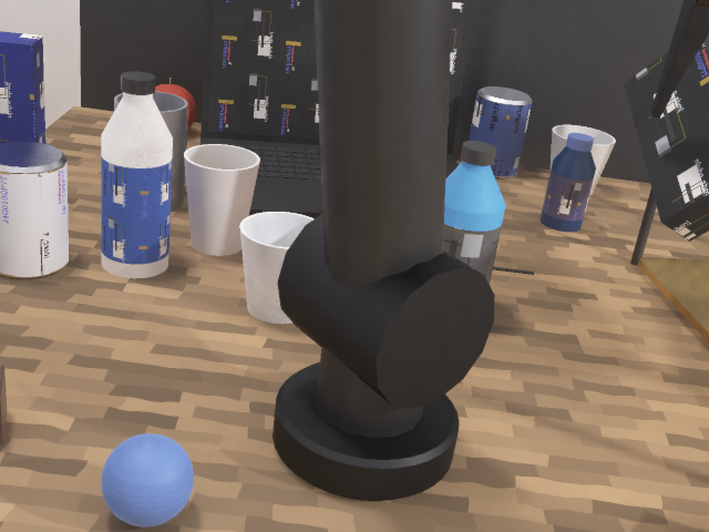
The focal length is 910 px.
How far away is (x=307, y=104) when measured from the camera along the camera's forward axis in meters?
1.220

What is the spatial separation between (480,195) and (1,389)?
0.422m

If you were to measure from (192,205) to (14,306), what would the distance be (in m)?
0.202

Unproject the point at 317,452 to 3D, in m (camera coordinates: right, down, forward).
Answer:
(-0.025, 0.125, 0.611)

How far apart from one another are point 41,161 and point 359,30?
42.5 cm

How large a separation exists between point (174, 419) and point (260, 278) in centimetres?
16.7

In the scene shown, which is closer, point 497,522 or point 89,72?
point 497,522

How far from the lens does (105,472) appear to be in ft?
1.823

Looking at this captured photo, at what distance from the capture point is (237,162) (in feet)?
3.100

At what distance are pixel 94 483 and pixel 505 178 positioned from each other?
2.593ft

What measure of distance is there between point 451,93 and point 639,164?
0.326 m

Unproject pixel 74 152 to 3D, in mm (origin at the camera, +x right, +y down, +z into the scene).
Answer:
(-350, -142, 1141)

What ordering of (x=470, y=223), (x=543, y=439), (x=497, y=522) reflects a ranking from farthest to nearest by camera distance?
(x=470, y=223) → (x=543, y=439) → (x=497, y=522)

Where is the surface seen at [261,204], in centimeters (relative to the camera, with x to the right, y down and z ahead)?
(-10.5, -7.0, 103.3)

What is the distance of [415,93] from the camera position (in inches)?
20.05

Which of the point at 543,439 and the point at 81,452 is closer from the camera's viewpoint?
the point at 81,452

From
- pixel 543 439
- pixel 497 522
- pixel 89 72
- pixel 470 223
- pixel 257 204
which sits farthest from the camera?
pixel 89 72

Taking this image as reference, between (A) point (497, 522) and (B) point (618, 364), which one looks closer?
(A) point (497, 522)

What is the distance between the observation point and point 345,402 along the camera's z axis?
621 millimetres

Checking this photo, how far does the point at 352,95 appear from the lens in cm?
51.0

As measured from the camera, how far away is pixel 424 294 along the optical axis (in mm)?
560

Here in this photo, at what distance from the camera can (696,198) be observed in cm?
73.4

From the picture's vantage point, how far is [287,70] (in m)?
1.200
